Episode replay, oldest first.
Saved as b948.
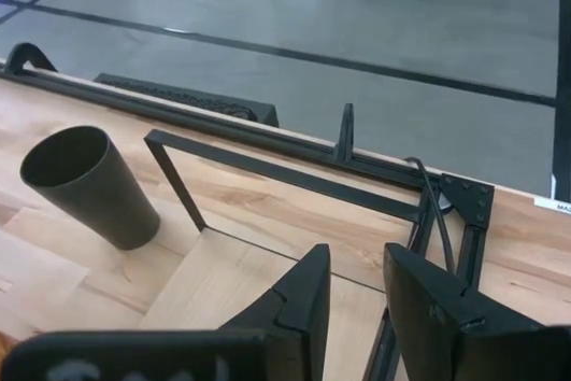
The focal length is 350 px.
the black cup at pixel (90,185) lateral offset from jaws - Left: 22 cm
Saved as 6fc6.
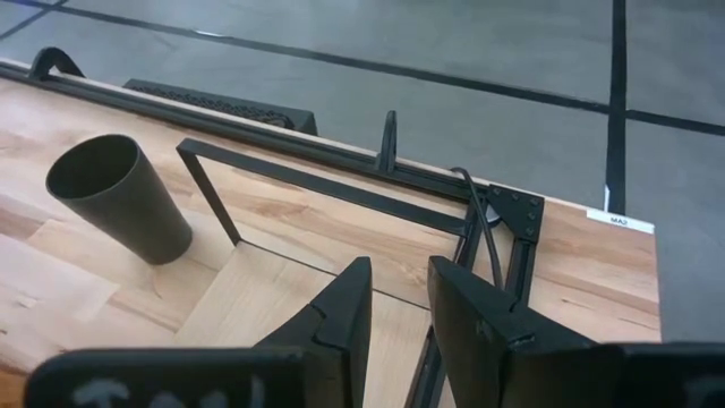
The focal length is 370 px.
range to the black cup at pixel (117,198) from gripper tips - 29 cm
